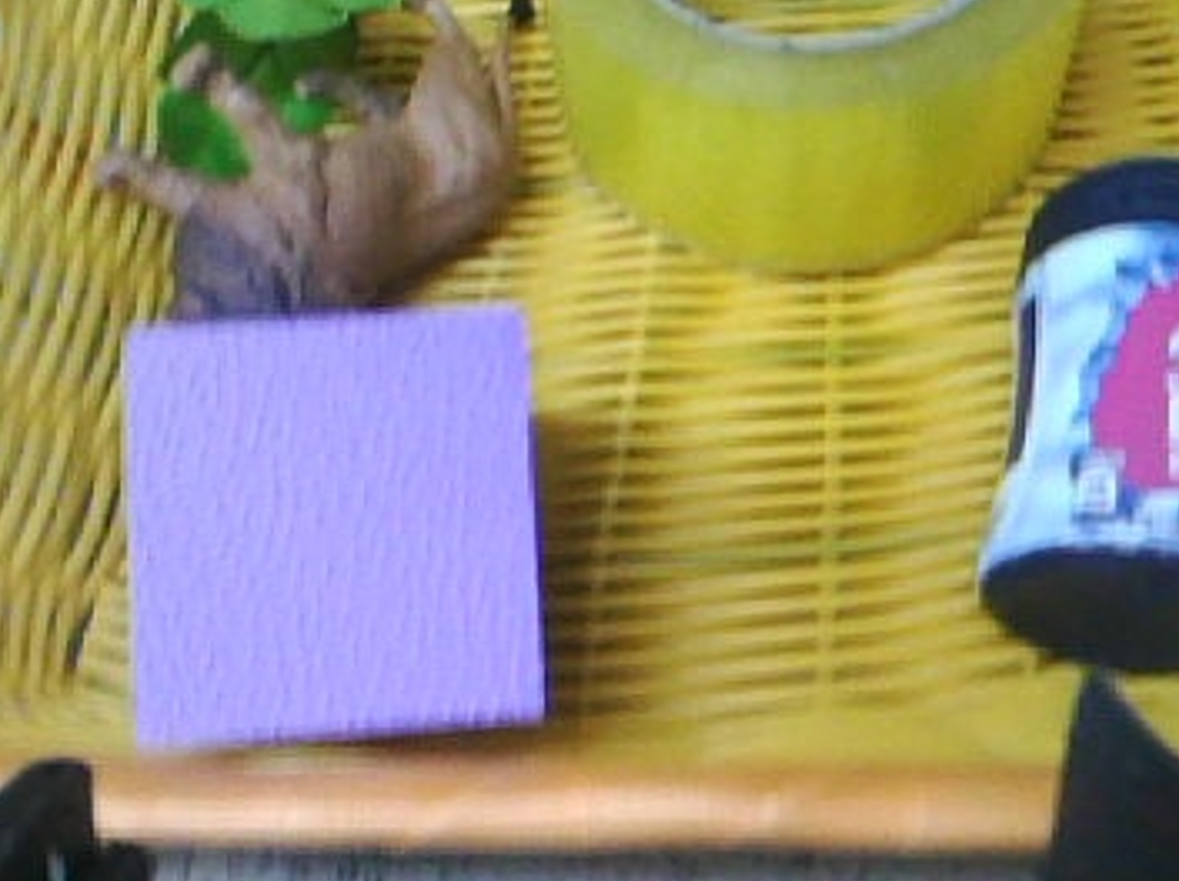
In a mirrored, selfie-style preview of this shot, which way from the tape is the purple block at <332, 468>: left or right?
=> Right
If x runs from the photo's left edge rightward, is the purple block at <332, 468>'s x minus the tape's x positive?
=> No
